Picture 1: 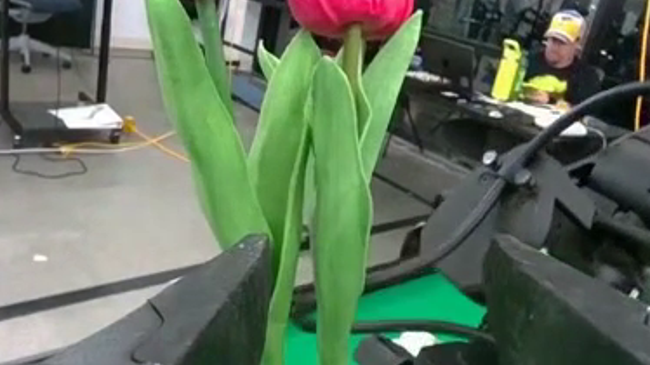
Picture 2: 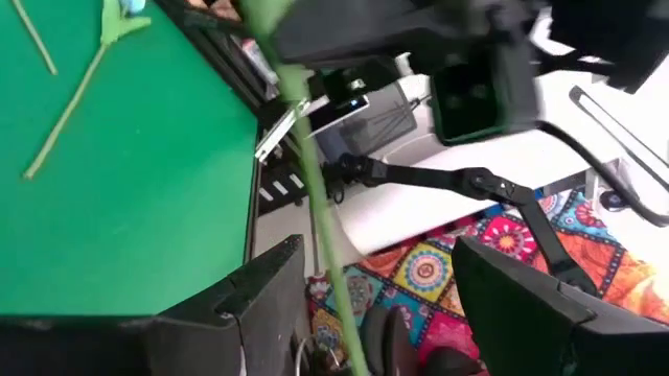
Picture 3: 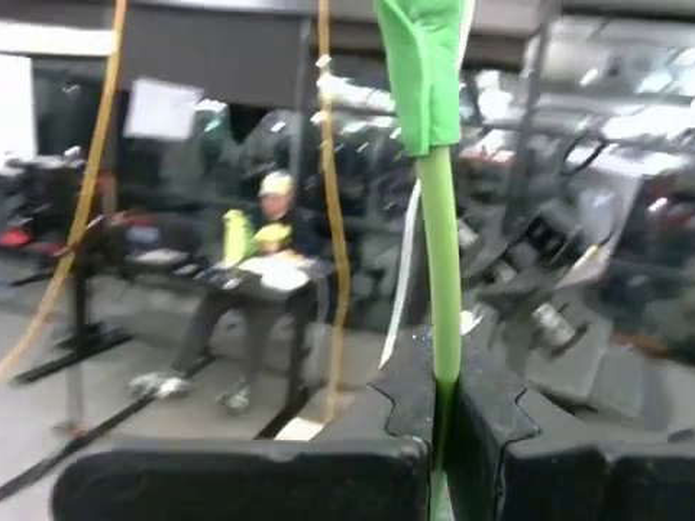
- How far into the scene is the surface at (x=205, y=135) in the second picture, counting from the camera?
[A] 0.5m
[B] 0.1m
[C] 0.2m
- A
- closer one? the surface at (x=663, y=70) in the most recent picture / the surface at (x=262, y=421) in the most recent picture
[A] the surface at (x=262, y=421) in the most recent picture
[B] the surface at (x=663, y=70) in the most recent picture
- A
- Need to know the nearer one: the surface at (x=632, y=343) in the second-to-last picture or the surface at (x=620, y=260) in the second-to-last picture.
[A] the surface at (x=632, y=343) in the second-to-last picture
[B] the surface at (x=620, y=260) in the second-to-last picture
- A
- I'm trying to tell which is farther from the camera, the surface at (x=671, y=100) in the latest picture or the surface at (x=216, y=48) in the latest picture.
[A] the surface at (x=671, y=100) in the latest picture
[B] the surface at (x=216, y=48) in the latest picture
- B
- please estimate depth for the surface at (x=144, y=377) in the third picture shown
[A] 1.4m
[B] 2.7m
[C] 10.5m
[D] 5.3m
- B
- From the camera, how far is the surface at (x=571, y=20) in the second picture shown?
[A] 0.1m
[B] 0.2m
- B
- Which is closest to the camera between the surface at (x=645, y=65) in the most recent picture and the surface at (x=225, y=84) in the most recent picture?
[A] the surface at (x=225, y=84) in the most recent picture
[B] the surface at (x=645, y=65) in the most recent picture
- B
